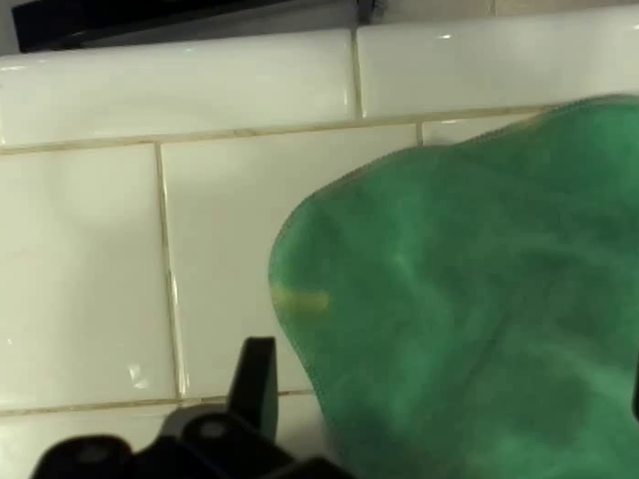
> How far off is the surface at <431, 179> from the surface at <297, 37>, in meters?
approximately 0.086 m
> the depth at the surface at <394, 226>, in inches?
approximately 11.0 in
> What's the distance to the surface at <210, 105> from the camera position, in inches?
approximately 11.6 in
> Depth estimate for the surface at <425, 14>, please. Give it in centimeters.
approximately 127.0 cm
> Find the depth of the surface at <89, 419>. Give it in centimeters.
approximately 29.5 cm
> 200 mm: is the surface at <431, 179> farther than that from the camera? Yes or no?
yes
